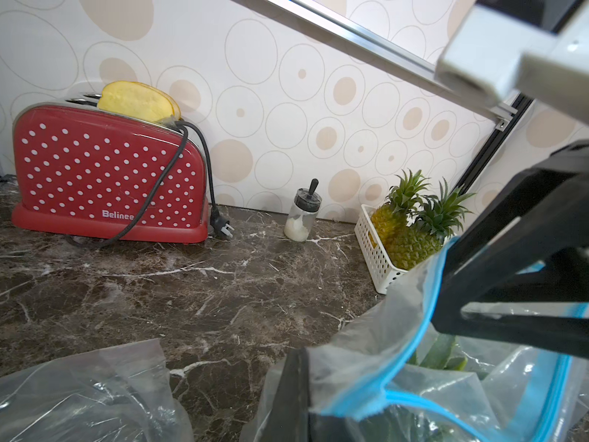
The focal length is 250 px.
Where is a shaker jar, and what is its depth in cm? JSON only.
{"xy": [306, 201], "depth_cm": 55.5}
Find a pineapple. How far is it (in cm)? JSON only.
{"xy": [417, 241], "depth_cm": 54.8}
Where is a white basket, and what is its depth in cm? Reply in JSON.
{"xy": [385, 273], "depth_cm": 54.2}
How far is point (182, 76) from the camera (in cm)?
48.7
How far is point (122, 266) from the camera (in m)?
0.40
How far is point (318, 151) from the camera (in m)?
0.67
